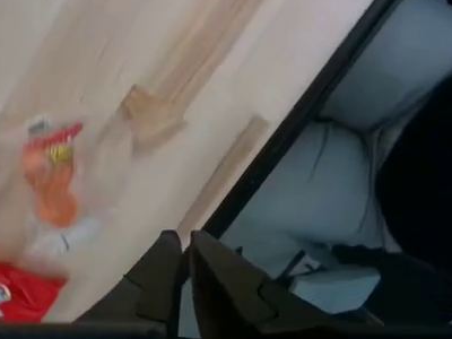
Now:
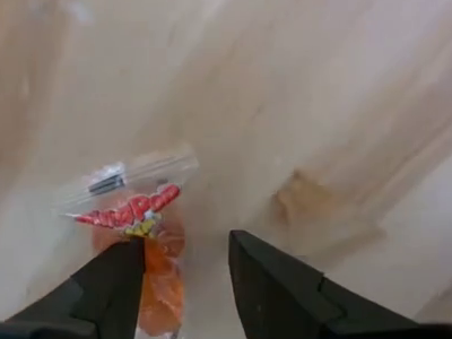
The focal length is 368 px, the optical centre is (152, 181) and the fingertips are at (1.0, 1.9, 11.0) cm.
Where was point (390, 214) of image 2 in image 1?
[189, 108]
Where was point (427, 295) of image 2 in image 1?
[215, 160]
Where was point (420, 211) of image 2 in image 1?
[205, 106]
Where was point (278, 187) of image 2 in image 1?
[124, 96]
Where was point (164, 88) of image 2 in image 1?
[45, 36]
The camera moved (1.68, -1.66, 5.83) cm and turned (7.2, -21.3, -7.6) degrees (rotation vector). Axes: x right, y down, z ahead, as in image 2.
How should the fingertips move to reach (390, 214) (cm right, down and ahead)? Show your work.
In image 1: (189, 108)
Lens distortion: small
Corrected for the turn = (189, 108) rotated by (-7.2, 21.3, 7.6) degrees = (345, 166)
Parallax in y = 166 - 214 = -48 px
Pixels from centre = 166 - 181 = -15 px
Depth = (focal length * move down - pixels from centre * move ahead) / parallax = (368 * (-1.66) - (-15) * 5.83) / (-48) = (-610.88 - (-87.45)) / (-48) = -523.43 / (-48) = 10.9 cm
Right of the camera = (x - centre x) * depth / focal length = (390 - 152) * 10.9 / 368 = 7.0 cm
Down from the camera = (y - centre y) * depth / focal length = (214 - 181) * 10.9 / 368 = 1.0 cm
Offset = (right, down, depth) - fingertips = (7.0, 1.0, 10.9) - (1.0, 1.9, 11.0) = (6.0, -0.9, -0.1) cm
Would closing now pinch that exact spot? no
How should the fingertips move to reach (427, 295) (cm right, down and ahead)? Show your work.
In image 1: (215, 160)
Lens distortion: small
Corrected for the turn = (215, 160) rotated by (-7.2, 21.3, 7.6) degrees = (373, 227)
Parallax in y = 227 - 295 = -68 px
Pixels from centre = 227 - 181 = 46 px
Depth = (focal length * move down - pixels from centre * move ahead) / parallax = (368 * (-1.66) - 46 * 5.83) / (-68) = (-610.88 - 268.18) / (-68) = -879.06 / (-68) = 12.9 cm
Right of the camera: about 9.8 cm
Down from the camera: about 4.1 cm
Offset = (right, down, depth) - fingertips = (9.8, 4.1, 12.9) - (1.0, 1.9, 11.0) = (8.8, 2.2, 1.9) cm
Would closing now pinch that exact spot? no
